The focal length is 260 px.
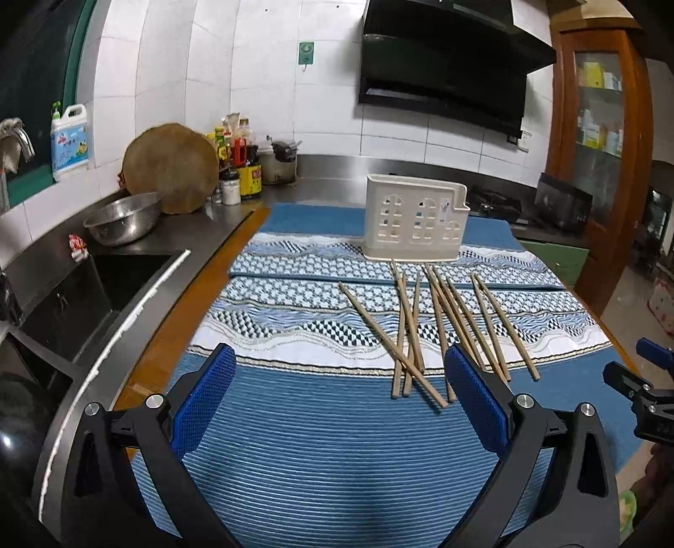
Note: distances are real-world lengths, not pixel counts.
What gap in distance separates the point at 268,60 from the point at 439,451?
4.718 feet

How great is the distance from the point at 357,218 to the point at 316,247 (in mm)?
188

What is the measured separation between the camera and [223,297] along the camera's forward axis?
348 mm

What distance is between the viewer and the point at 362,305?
0.357 meters

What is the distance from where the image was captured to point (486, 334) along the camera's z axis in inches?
12.08

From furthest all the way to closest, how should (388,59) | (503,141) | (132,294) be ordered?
(503,141), (388,59), (132,294)

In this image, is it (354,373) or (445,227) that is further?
(445,227)

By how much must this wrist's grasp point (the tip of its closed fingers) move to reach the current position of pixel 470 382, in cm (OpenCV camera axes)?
(4.8, 0.5, -4.9)

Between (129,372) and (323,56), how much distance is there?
52.42 inches

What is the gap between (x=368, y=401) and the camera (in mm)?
228

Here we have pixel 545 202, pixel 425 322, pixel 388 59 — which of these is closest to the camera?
pixel 425 322

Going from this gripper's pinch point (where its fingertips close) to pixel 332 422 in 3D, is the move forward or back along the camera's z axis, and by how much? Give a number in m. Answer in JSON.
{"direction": "forward", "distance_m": 0.077}

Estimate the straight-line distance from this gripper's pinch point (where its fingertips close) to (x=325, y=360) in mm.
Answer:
153

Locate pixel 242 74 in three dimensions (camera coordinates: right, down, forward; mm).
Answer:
(-472, -961, 925)

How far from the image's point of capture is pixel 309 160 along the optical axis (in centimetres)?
116.0

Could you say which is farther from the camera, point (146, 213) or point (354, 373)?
point (146, 213)

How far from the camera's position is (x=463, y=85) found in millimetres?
894

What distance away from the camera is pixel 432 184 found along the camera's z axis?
45.0 cm

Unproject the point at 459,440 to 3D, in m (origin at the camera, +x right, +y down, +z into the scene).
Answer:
(0.110, 0.155, 0.185)

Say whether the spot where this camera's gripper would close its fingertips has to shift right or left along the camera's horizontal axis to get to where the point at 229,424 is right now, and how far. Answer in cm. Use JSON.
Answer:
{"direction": "left", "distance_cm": 10.1}

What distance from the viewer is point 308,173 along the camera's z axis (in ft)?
3.896

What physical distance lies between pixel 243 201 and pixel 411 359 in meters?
0.778

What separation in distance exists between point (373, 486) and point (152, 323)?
35.1 centimetres

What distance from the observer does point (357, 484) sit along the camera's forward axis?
0.156 m

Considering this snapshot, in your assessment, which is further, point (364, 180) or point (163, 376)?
point (364, 180)

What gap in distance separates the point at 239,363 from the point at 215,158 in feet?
2.069

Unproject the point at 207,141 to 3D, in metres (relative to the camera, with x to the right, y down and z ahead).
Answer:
(-0.384, -0.381, 0.611)
